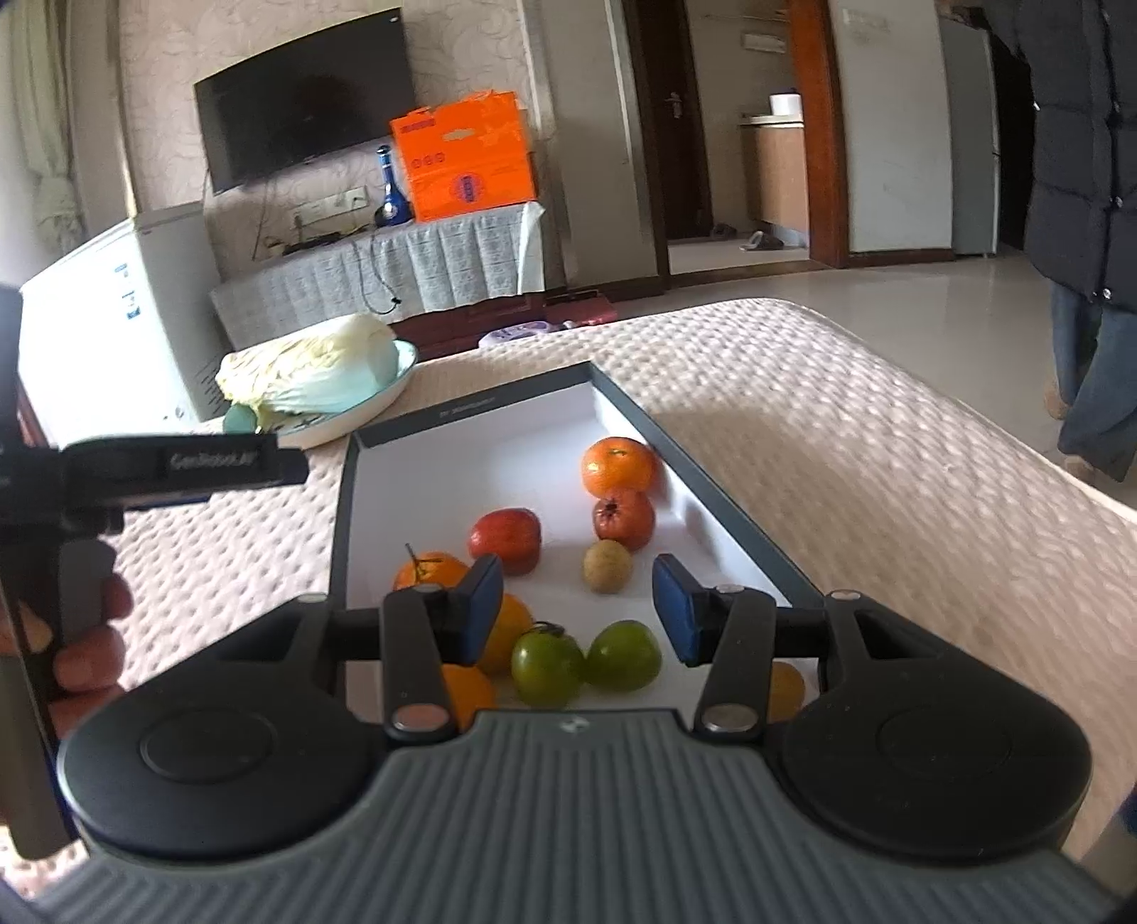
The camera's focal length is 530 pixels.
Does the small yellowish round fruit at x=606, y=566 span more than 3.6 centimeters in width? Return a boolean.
False
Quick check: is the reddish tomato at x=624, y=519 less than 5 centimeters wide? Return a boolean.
True
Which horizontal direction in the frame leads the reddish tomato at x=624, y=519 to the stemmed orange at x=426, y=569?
Left.
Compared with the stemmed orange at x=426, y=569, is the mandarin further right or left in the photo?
Right.
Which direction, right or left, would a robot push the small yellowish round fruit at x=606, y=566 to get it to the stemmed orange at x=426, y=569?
Left.
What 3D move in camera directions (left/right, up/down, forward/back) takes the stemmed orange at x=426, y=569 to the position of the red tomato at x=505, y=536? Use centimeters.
3.2 centimeters to the right, 1.2 centimeters up, 2.0 centimeters forward.
